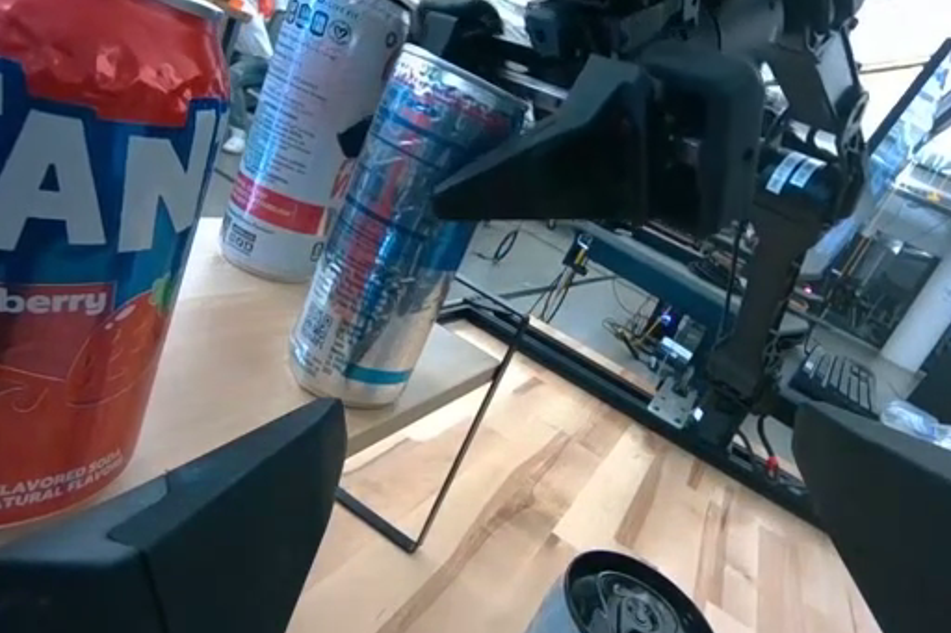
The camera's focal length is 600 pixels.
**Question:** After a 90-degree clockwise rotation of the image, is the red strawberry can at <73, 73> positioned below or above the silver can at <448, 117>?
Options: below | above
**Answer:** above

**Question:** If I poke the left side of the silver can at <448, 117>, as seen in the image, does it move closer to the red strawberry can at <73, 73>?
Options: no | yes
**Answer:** no

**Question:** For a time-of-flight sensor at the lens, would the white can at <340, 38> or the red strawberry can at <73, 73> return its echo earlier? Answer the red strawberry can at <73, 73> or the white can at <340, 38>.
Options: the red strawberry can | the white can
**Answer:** the red strawberry can

